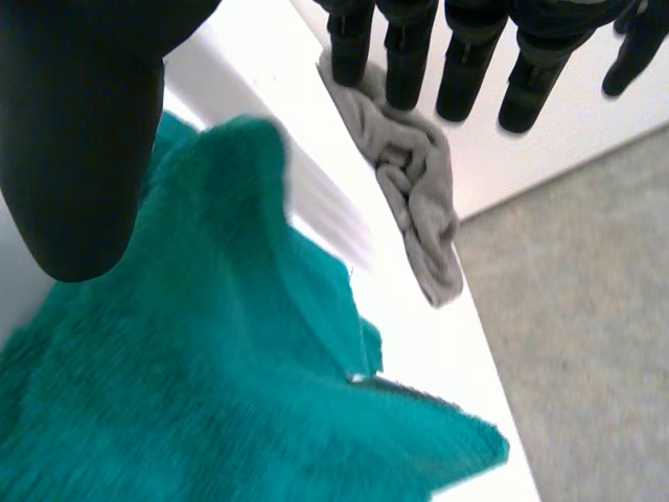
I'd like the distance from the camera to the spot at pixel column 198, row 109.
Its depth is about 243 mm.

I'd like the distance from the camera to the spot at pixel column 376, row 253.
Its depth is about 397 mm.

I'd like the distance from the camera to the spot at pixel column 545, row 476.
Its depth is about 571 mm.

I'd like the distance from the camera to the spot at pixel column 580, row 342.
Its depth is about 637 mm.

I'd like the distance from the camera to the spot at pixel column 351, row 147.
Its depth is about 489 mm.

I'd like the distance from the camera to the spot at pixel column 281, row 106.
Its depth is about 357 mm.

